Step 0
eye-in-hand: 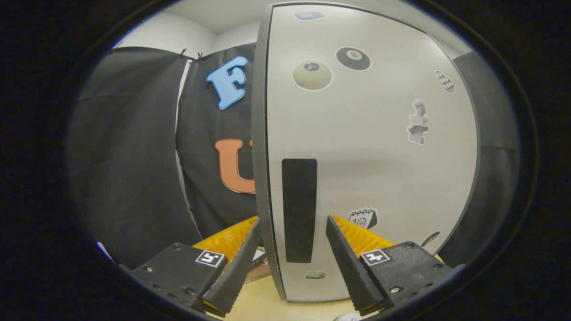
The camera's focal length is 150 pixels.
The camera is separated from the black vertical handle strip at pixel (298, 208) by 19.3 cm.
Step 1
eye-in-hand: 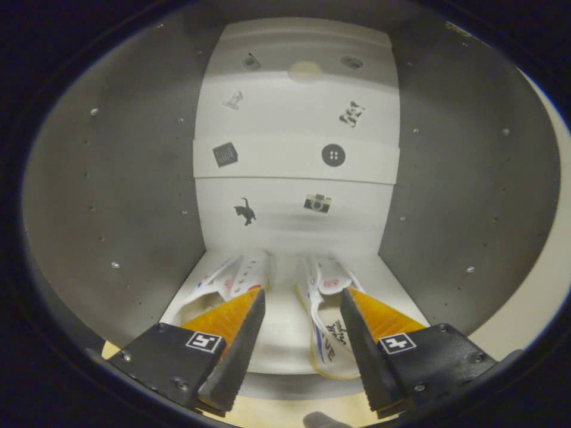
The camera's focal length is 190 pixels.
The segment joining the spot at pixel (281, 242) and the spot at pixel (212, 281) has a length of 17.7 cm.
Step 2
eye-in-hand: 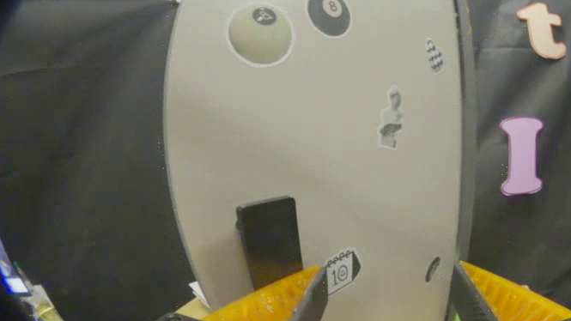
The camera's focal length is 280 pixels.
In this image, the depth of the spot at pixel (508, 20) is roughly 61.0 cm.
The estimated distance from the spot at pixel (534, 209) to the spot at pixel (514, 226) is 10.3 cm.
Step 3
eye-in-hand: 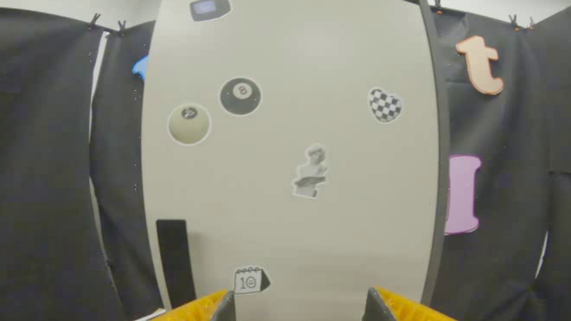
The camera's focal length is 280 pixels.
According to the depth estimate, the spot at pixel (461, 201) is 77.5 cm from the camera.
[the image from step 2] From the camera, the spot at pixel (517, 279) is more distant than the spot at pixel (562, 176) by 10.5 cm.
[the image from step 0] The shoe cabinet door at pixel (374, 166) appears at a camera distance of 15.1 cm.
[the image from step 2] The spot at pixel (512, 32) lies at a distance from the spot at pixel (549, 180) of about 62.8 cm.
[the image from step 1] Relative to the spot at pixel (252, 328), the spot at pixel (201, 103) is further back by 15.6 cm.
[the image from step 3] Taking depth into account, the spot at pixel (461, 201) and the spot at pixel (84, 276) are 133.3 cm apart.
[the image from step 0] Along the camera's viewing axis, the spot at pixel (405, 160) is 14.1 cm out.
